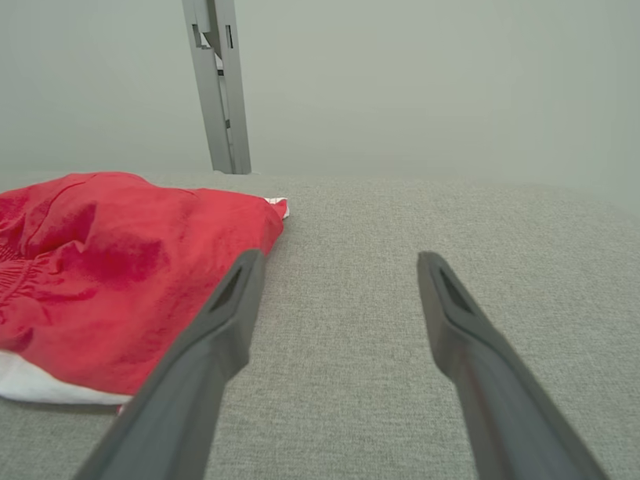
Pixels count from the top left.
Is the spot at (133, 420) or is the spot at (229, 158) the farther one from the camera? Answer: spot at (229, 158)
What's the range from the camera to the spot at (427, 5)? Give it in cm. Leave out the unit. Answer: 60.0
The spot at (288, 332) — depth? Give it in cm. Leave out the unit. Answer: 24.4
